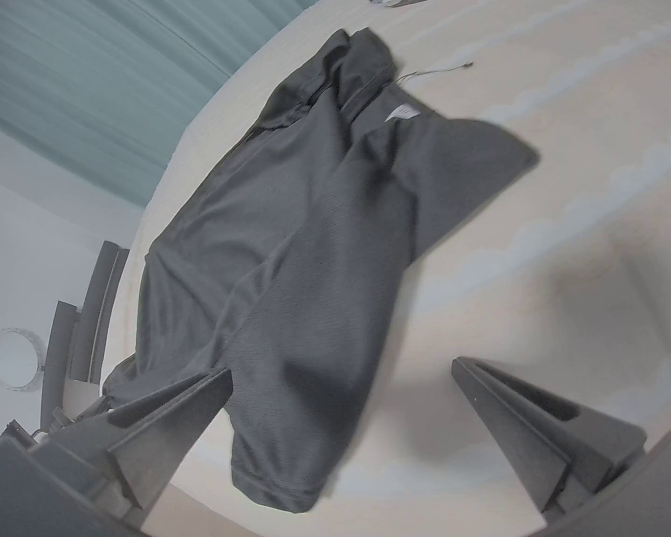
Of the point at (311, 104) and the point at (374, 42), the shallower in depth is the point at (374, 42).
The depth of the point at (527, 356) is 7 centimetres.
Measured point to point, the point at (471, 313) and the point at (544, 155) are 8 centimetres apart.
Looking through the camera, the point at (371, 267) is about 11 centimetres away.
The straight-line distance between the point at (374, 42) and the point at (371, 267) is 19 centimetres.
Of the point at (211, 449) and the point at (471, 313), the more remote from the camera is the point at (211, 449).
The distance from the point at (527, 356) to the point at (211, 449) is 22 centimetres.
